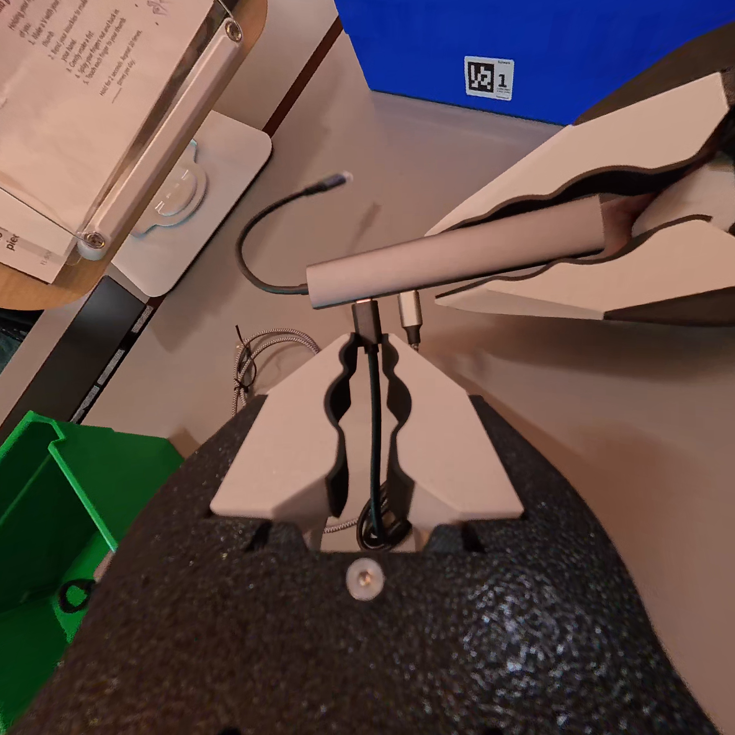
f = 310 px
Distance of the black USB-C plug at <366, 320> from the lens?
A: 8.1 cm
B: 14.2 cm
Answer:
B
how far between the black USB-C plug at <366, 320> and the spot at pixel <395, 260>
A: 2.9 cm
B: 1.5 cm
C: 5.7 cm
D: 0.8 cm
Answer:
A
How far is it from the spot at pixel <78, 340> over to the spot at pixel <694, 542>?
A: 130.6 cm
B: 57.7 cm
C: 86.8 cm
D: 38.4 cm
Answer:
B
Quick one: the spot at pixel <376, 142> nearer the lens than the spot at pixel <395, 260>?
A: Yes
B: No
Answer:
B
Distance from camera: which is greater, the spot at pixel <212, 98> or the spot at pixel <62, 435>?
A: the spot at pixel <62, 435>
B: the spot at pixel <212, 98>
Answer:
B
How far apart are the spot at pixel <62, 435> and the spot at pixel <185, 177> in real space, point to point?
A: 30.9 cm
B: 21.8 cm
Answer:
A
